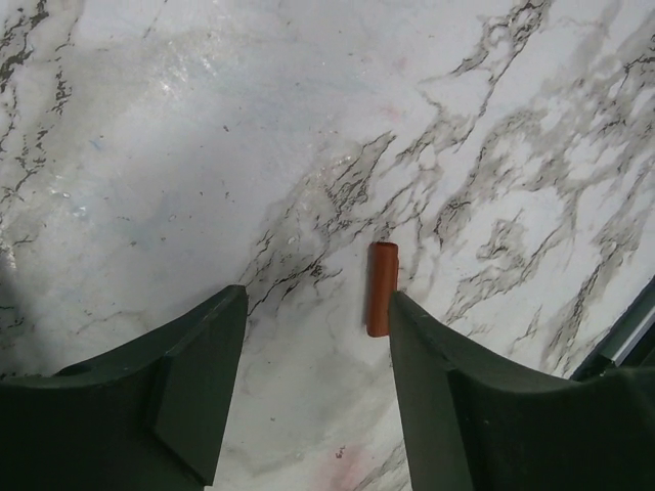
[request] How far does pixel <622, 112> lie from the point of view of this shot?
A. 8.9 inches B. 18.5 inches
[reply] A
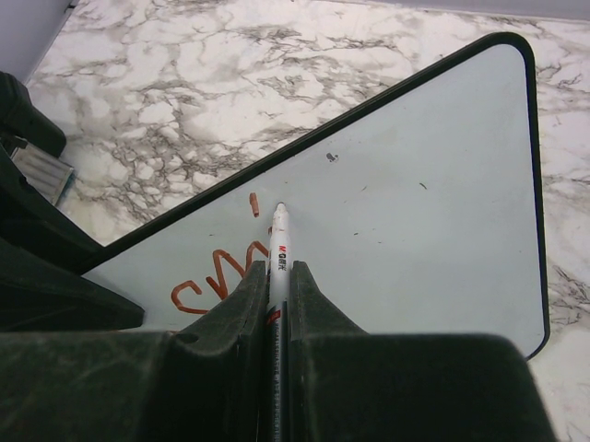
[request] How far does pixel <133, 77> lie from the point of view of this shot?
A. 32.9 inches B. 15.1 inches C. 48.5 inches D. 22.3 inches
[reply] D
